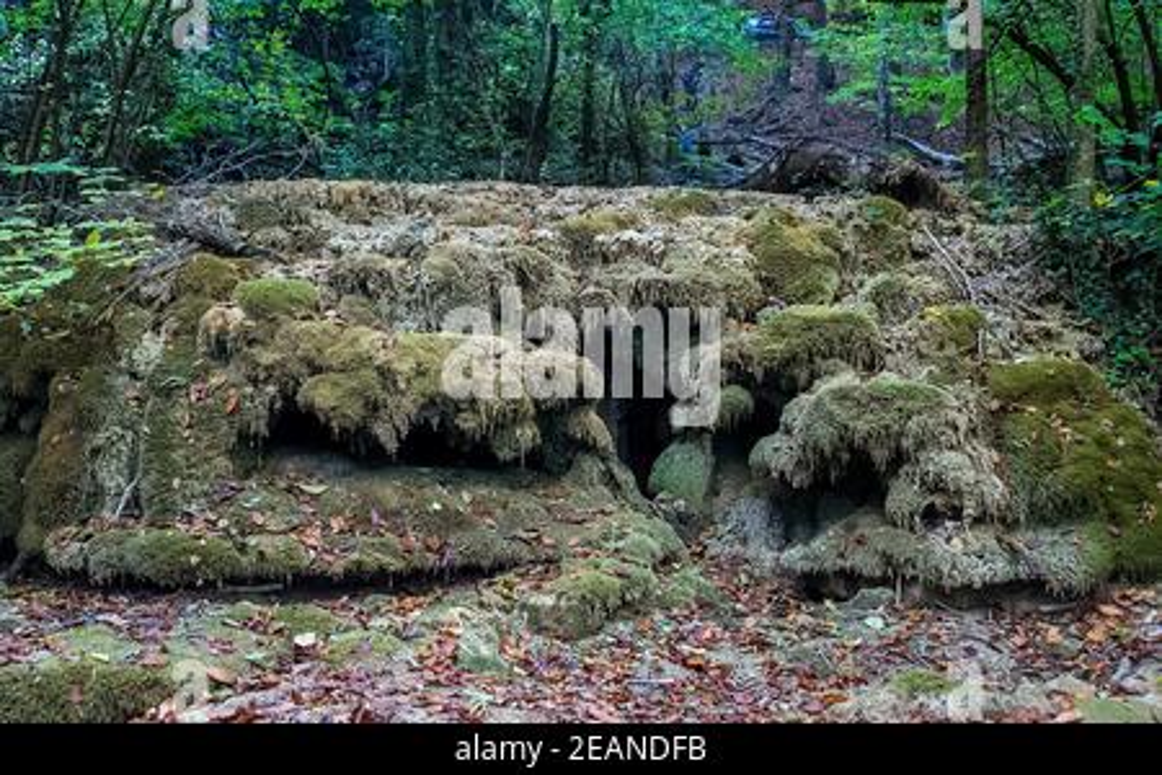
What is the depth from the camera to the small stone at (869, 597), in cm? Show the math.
Edge pixels: (845, 603), (894, 600)
True size parallel to the image plane ~ 32.5 cm
Size in pixels = sqrt((894 - 845)**2 + (603 - 600)**2) = 49 px
Focal length ~ 990 px
Distance = focal length * true size / size in pixels = 990 * 32.5 / 49 = 656.6 cm
